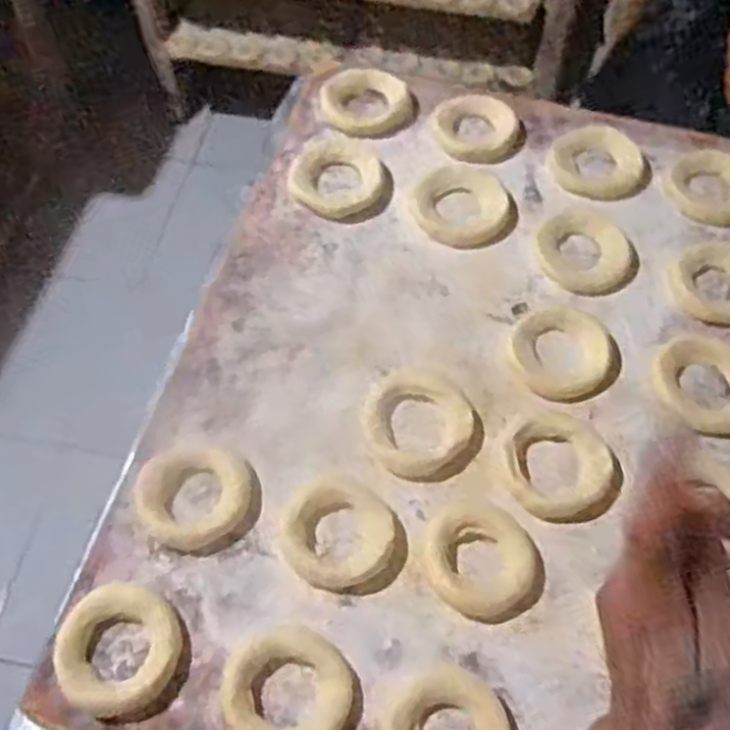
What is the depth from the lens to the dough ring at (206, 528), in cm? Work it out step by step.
Edges: (133, 501), (259, 501)
True size across the line of sight ≈ 8.5 cm
Size in pixels = 259 - 133 = 126 px
Focal length ≈ 770 px
Depth = focal length × true size / size in pixels = 770 × 8.5 / 126 = 51.9 cm
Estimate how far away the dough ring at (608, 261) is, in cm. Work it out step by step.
Edges: (538, 253), (636, 253)
True size across the line of sight ≈ 7.9 cm
Size in pixels = 636 - 538 = 98 px
Depth = focal length × true size / size in pixels = 770 × 7.9 / 98 = 62.1 cm
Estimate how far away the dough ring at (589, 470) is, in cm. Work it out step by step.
Edges: (502, 467), (619, 467)
True size across the line of sight ≈ 8.0 cm
Size in pixels = 619 - 502 = 117 px
Depth = focal length × true size / size in pixels = 770 × 8.0 / 117 = 52.6 cm
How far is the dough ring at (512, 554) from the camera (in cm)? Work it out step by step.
Edges: (483, 501), (483, 622)
True size across the line of sight ≈ 7.7 cm
Size in pixels = 622 - 501 = 121 px
Depth = focal length × true size / size in pixels = 770 × 7.7 / 121 = 49.0 cm
